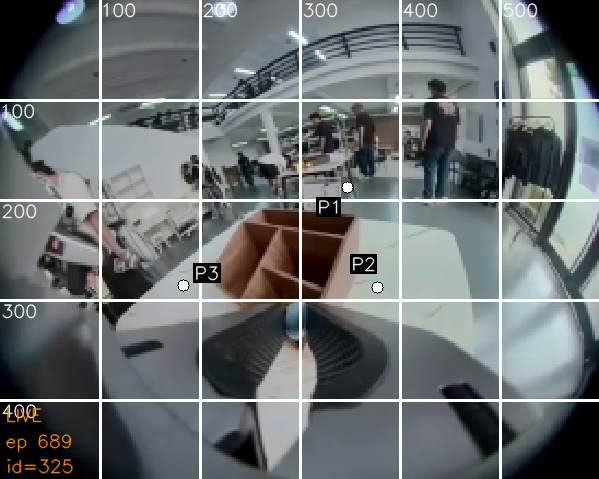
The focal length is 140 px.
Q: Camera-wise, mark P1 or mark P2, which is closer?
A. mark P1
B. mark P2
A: B.
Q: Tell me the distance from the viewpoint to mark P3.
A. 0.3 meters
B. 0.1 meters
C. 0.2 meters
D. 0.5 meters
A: A.
